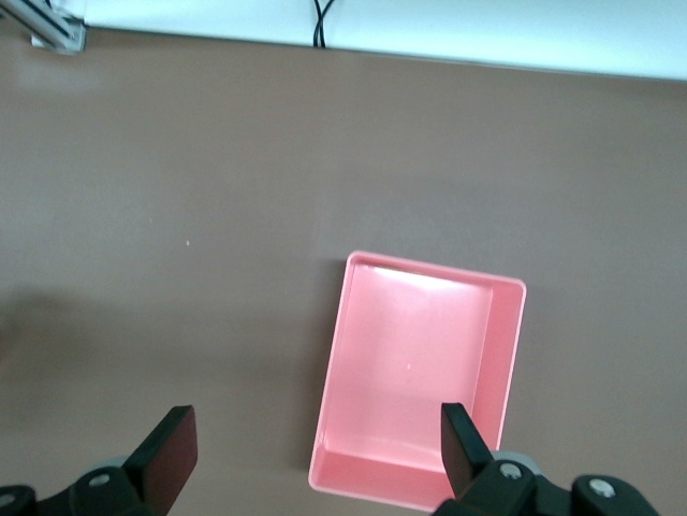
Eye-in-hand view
How far forward is the pink bin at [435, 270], measured from the fingertips along where the gripper points?
Options: 89 cm | 20 cm | 42 cm
42 cm
The pink bin: left or right of the hand?
Options: left | right
right
